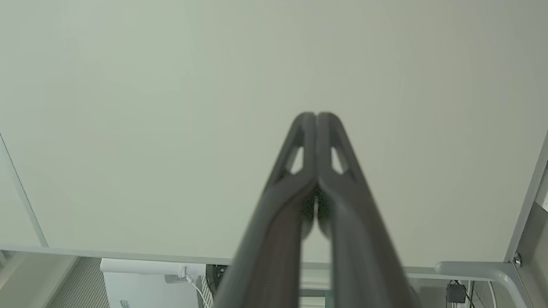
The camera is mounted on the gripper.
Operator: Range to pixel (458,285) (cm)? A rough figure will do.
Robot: 136
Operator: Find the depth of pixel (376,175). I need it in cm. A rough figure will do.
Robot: 82
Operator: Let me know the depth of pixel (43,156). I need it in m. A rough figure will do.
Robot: 0.90
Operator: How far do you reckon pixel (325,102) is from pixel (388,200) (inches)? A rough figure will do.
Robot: 11
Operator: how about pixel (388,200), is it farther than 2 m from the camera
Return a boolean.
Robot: False
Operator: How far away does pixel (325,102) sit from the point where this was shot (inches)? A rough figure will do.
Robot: 29
